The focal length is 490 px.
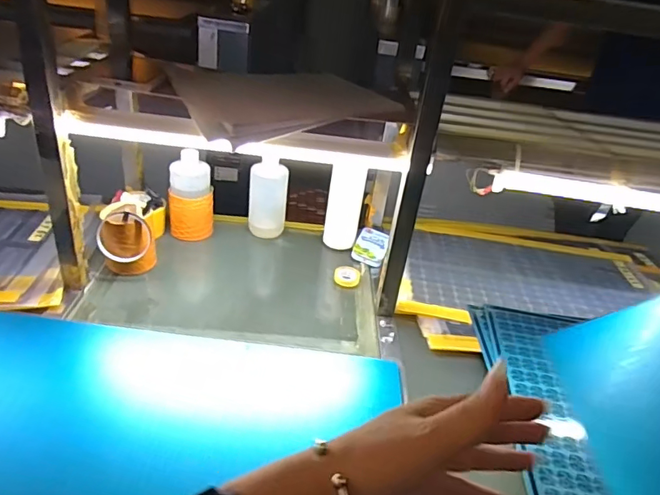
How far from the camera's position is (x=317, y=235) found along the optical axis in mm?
986

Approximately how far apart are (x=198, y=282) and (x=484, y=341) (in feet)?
1.772

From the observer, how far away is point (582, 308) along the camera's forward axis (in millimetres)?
879

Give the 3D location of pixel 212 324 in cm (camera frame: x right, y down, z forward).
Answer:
(-18.3, 12.0, 75.9)

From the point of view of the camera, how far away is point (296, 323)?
0.775 m

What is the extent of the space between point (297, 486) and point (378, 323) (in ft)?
1.770

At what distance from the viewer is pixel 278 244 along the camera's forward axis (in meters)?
0.984

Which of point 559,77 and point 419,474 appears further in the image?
point 559,77

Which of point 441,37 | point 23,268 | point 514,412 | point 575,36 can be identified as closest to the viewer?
point 514,412

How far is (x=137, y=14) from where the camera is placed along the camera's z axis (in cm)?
165.3

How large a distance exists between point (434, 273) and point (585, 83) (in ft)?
4.153

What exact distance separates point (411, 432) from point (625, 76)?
176.3 cm

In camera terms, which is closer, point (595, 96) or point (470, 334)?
point (470, 334)

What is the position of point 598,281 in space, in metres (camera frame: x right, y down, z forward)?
(0.544, 0.068, 0.996)

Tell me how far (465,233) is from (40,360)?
2.826ft

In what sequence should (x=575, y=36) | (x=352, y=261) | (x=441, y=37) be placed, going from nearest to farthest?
1. (x=441, y=37)
2. (x=352, y=261)
3. (x=575, y=36)

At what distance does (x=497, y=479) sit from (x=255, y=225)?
60.9 cm

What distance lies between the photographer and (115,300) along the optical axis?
2.519 ft

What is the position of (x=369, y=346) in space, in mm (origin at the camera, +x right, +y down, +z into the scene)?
(59, 151, 747)

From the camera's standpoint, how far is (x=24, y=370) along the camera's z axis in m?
0.603

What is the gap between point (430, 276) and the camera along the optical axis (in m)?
0.915

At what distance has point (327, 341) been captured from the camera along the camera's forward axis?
0.749 m

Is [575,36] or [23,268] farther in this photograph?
[575,36]
